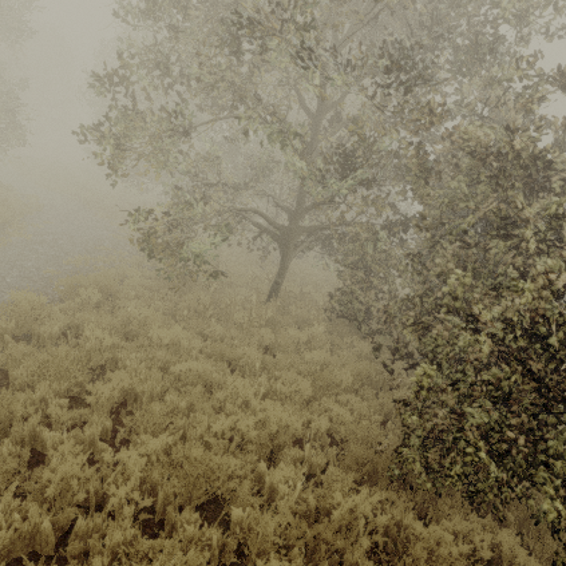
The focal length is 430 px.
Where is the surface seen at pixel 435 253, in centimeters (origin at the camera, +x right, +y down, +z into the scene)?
(298, -58, 810)

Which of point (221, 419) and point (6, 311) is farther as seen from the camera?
point (6, 311)

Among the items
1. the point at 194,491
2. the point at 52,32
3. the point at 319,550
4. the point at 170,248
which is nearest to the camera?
the point at 319,550

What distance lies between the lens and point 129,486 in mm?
4434

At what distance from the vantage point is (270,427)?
19.4 feet

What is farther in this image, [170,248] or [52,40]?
[52,40]

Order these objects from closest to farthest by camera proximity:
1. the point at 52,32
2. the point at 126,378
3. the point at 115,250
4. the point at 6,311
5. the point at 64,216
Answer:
the point at 126,378 → the point at 6,311 → the point at 115,250 → the point at 64,216 → the point at 52,32

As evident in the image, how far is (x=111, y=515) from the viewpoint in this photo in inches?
180

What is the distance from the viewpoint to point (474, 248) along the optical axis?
6.96 meters

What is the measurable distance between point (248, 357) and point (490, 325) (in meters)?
4.90

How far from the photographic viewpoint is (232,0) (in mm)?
8755

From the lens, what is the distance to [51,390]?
5921 millimetres

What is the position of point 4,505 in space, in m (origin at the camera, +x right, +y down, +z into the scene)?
(-2.48, 1.99, 4.09)

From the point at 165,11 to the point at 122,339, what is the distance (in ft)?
23.2

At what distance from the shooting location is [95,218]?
63.2ft

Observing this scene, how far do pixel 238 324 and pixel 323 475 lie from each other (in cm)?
476

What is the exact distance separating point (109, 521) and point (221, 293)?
7.98 metres

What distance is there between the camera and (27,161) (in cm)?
3065

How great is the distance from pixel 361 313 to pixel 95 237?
34.5 feet

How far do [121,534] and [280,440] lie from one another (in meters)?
2.41

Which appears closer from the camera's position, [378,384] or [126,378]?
[126,378]

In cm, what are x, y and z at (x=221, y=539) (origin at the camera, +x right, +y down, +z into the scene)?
(-59, 252, 435)

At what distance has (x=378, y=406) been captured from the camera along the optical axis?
7656 millimetres
